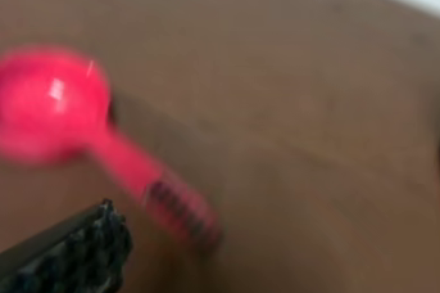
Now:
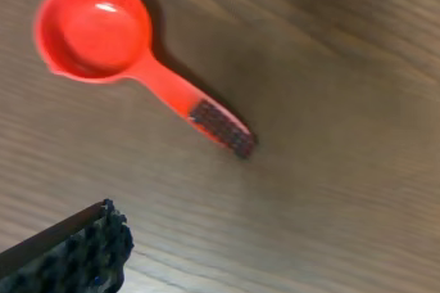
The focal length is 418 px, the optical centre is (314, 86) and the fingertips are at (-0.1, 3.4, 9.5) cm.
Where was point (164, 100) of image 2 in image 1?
[118, 171]
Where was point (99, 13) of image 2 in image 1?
[50, 86]
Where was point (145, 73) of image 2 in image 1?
[97, 141]
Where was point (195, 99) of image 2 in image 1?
[154, 175]
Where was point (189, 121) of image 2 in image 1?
[144, 201]
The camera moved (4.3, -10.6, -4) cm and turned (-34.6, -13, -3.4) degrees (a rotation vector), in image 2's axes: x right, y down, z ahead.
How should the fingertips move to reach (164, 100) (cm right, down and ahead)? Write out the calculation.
Match in image 1: (118, 171)
Lens distortion: small
With the camera's turn undone = (118, 171) rotated by (34.6, 13, 3.4) degrees = (220, -99)
Shift in y = -99 - 100 = -199 px
Pixels from centre = -99 - 86 = -185 px
Depth = (focal length · move down - pixels from centre · move ahead) / shift = (418 · (-10.6) - (-185) · (-4)) / (-199) = (-4430.8 - 740) / (-199) = -5170.8 / (-199) = 26.0 cm
Right of the camera = (x - centre x) · depth / focal length = (164 - 314) · 26.0 / 418 = -9.3 cm
Down from the camera = (y - centre y) · depth / focal length = (100 - 86) · 26.0 / 418 = 0.9 cm
From the fingertips = (right, down, depth) - fingertips = (-9.3, 0.9, 26.0) - (-0.1, 3.4, 9.5) = (-9.2, -2.5, 16.5) cm
Would the fingertips close on that exact spot? no
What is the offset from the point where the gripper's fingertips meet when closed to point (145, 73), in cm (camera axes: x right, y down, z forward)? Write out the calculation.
Match in image 1: (97, 141)
Lens distortion: small
With the camera's turn undone = (97, 141) rotated by (34.6, 13, 3.4) degrees = (196, -133)
Shift in y = -133 - 73 = -206 px
Pixels from centre = -133 - 86 = -219 px
Depth = (focal length · move down - pixels from centre · move ahead) / shift = (418 · (-10.6) - (-219) · (-4)) / (-206) = (-4430.8 - 876) / (-206) = -5306.8 / (-206) = 25.8 cm
Right of the camera = (x - centre x) · depth / focal length = (145 - 314) · 25.8 / 418 = -10.4 cm
Down from the camera = (y - centre y) · depth / focal length = (73 - 86) · 25.8 / 418 = -0.8 cm
From the fingertips = (right, down, depth) - fingertips = (-10.4, -0.8, 25.8) - (-0.1, 3.4, 9.5) = (-10.3, -4.2, 16.3) cm
Would the fingertips close on that exact spot? no
